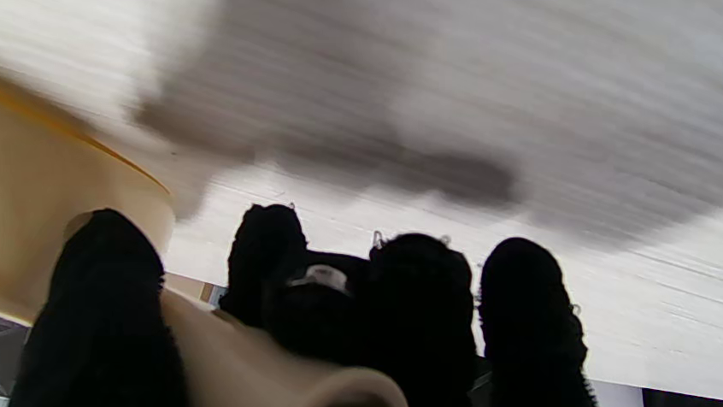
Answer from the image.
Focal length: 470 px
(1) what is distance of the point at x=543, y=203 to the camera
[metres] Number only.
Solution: 0.108
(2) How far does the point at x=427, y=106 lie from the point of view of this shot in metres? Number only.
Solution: 0.082
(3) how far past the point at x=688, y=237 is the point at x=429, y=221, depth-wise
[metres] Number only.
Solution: 0.036
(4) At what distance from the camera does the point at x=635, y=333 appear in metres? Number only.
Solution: 0.227
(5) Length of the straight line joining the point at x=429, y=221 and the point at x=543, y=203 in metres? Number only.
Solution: 0.041
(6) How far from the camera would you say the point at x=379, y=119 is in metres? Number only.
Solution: 0.090
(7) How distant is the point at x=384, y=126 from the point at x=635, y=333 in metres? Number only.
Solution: 0.202
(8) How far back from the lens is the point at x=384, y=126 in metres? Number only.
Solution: 0.093
